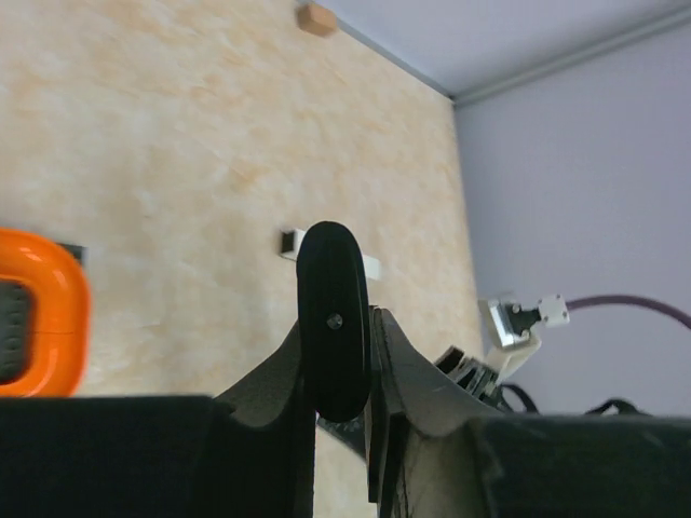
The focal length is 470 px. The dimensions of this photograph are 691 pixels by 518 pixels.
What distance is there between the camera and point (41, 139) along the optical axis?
1.116ft

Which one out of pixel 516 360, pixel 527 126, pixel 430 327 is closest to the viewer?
pixel 516 360

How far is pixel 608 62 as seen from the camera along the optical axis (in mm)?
810

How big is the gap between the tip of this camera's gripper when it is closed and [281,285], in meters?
0.359

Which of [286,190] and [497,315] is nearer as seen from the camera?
[497,315]

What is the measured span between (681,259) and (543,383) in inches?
12.28

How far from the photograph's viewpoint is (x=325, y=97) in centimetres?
61.3

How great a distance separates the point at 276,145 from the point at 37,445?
0.520 metres

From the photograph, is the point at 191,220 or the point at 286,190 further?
the point at 286,190

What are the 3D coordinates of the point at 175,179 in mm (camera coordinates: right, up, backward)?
(-154, 72, -421)

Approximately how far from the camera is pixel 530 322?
346 mm

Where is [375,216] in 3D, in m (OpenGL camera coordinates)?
(0.042, 0.060, -0.659)

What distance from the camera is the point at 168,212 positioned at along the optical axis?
1.349 ft

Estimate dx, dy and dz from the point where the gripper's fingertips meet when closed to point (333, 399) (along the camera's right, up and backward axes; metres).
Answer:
(-0.004, -0.011, 0.050)

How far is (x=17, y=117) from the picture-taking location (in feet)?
1.082

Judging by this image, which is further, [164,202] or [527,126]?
[527,126]

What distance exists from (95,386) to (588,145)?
0.840 meters

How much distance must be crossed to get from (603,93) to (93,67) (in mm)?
804

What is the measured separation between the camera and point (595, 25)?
0.776m

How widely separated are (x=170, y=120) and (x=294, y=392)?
1.329 ft

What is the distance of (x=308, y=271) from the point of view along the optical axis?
0.317 feet

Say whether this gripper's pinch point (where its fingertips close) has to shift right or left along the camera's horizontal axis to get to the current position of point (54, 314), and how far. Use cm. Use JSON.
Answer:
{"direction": "left", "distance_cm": 19.2}

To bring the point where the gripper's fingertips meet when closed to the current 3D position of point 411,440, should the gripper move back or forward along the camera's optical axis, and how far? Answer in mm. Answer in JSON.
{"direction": "back", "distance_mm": 89}

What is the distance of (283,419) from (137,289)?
351 mm

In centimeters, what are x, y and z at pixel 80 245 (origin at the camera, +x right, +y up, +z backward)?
(-19.9, 1.0, -35.0)

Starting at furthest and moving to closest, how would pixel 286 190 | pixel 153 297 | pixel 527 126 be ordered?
pixel 527 126
pixel 286 190
pixel 153 297

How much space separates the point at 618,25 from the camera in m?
0.775
